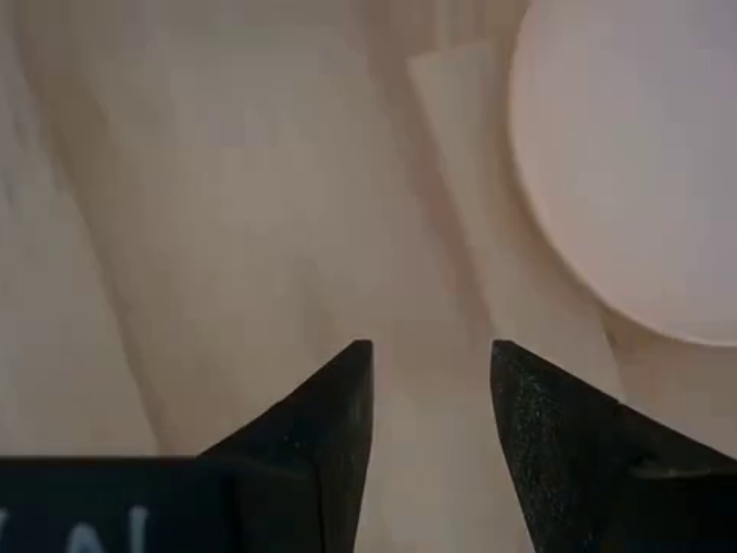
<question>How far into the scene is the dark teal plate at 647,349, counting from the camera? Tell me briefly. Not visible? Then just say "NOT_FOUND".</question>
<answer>NOT_FOUND</answer>
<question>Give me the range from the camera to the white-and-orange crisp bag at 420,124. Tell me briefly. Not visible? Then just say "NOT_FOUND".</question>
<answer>NOT_FOUND</answer>
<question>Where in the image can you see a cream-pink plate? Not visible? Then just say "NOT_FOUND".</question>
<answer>699,154</answer>
